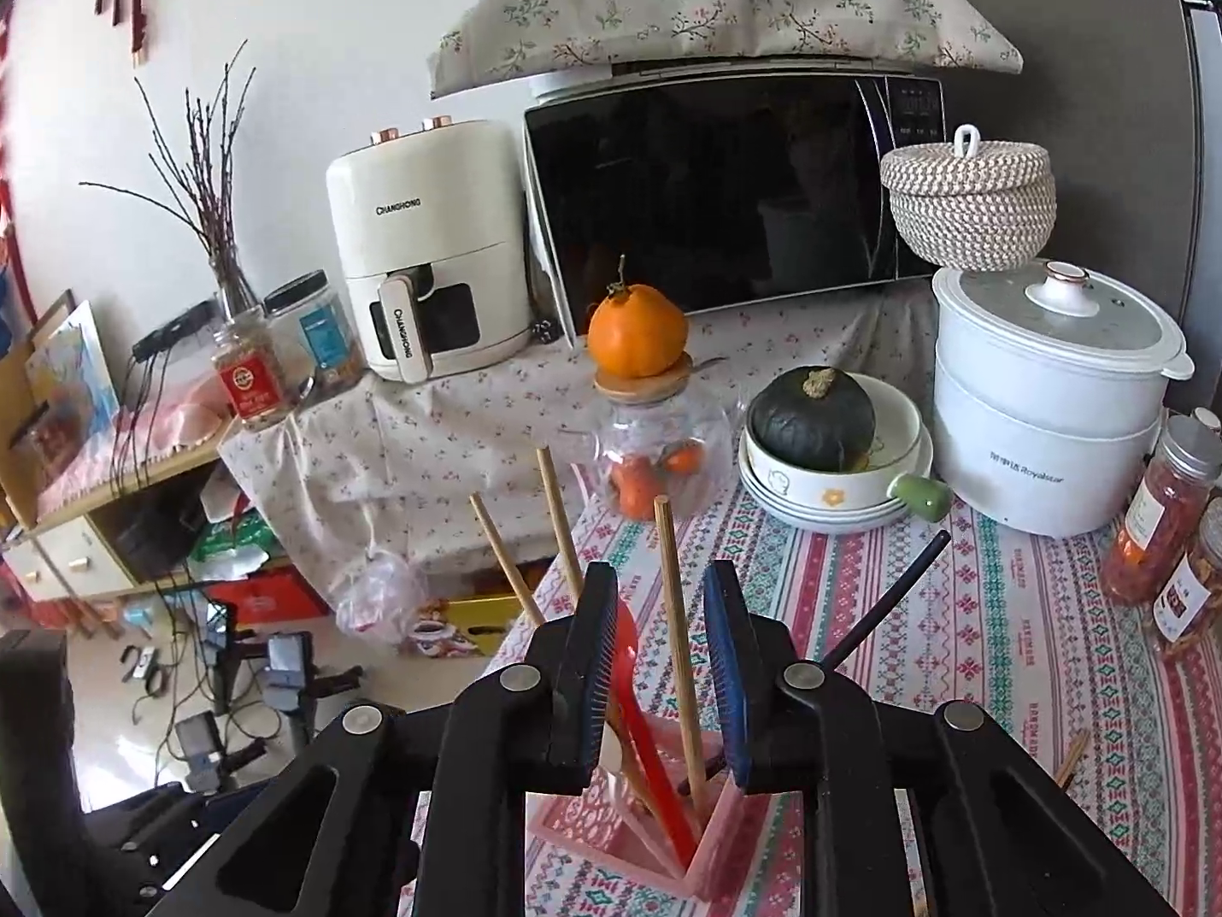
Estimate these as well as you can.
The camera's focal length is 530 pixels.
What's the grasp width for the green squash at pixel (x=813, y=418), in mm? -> The width across the green squash at pixel (x=813, y=418) works out to 105 millimetres.
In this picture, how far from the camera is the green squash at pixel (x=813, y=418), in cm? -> Along the camera's viewing axis, the green squash at pixel (x=813, y=418) is 39.1 centimetres out.
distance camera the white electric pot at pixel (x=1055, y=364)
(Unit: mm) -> The white electric pot at pixel (x=1055, y=364) is at a depth of 273 millimetres.
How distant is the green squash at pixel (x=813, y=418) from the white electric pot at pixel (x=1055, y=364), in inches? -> Straight-line distance, the white electric pot at pixel (x=1055, y=364) to the green squash at pixel (x=813, y=418): 7.4 inches.
